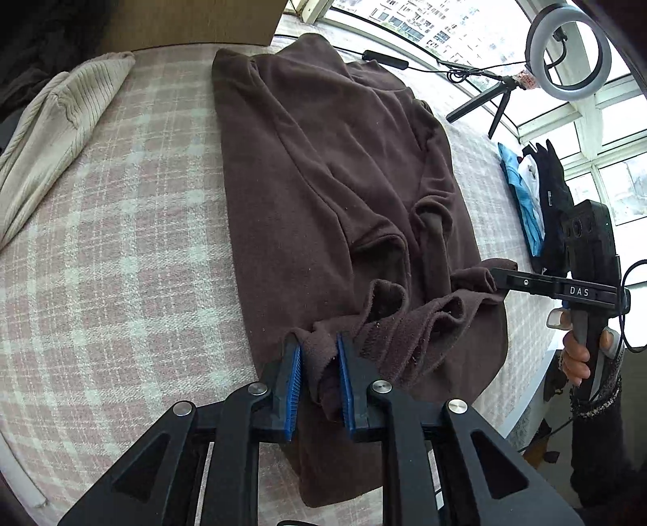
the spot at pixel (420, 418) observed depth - 6.6 centimeters
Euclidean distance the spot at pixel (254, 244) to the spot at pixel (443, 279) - 14.2 centimeters
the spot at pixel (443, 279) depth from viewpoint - 17.9 centimeters
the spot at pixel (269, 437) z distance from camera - 6.4 centimeters
